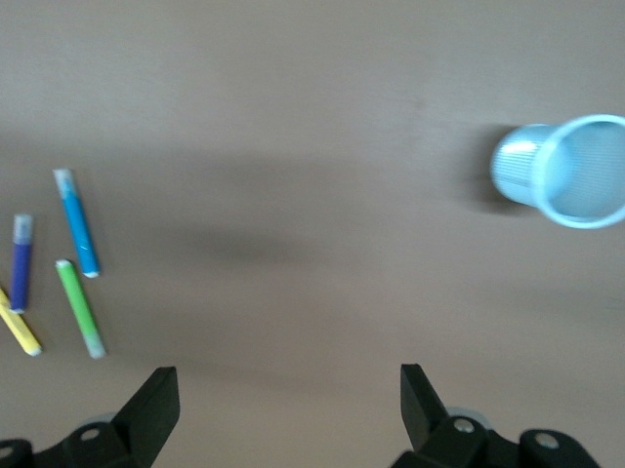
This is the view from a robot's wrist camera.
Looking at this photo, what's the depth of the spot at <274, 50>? 38.6 centimetres
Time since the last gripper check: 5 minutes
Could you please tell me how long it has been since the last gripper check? It has been 5 minutes since the last gripper check.
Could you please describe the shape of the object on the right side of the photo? It is a round, hollow container with an open, circular rim.
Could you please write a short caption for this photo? Four colourful markers and a light blue mesh cup lie on a plain surface in front of a black robot gripper.
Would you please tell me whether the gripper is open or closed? It is open.
